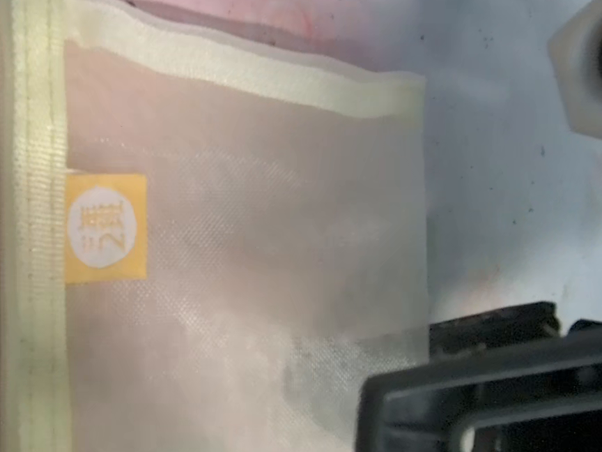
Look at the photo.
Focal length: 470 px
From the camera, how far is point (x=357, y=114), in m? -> 0.177m
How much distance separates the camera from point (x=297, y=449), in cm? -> 14.8cm
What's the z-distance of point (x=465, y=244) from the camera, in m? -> 0.238m
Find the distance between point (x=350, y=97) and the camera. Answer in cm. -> 17.5cm
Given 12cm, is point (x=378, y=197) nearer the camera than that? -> nope
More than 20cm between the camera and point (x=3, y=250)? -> nope
